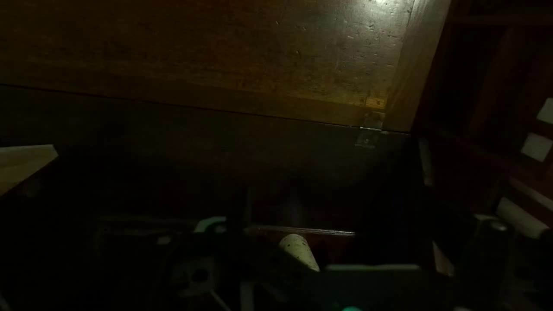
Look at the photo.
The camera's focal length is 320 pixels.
What depth would a depth sensor at the camera report for the spot at pixel 51,62?
18.7 inches
What's the distance to the spot at pixel 114,80 from the camera position?
19.4 inches
Please report the distance between the lens and the spot at pixel 362,98.
21.7 inches
